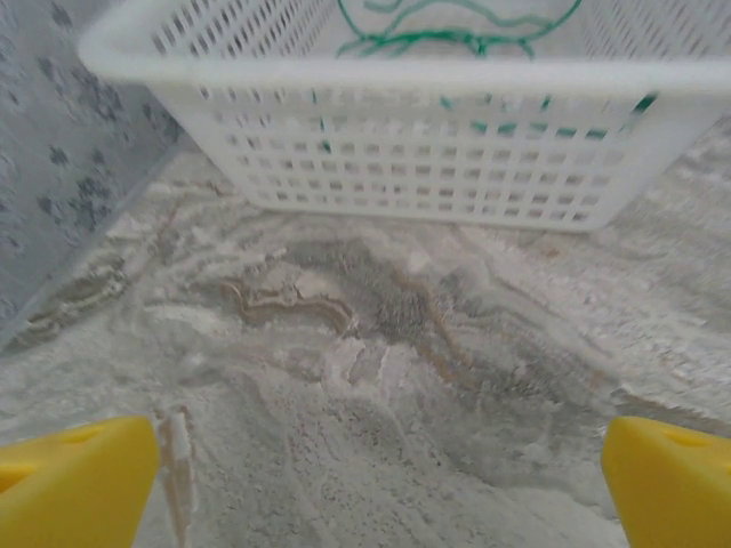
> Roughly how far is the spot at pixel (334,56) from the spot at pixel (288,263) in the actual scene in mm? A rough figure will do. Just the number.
209
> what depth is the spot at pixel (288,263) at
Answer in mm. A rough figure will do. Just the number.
232
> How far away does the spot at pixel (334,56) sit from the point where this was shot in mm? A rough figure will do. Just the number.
355
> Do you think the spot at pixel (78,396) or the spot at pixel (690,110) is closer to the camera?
spot at pixel (690,110)
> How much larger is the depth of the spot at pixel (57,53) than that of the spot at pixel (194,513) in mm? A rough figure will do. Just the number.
122
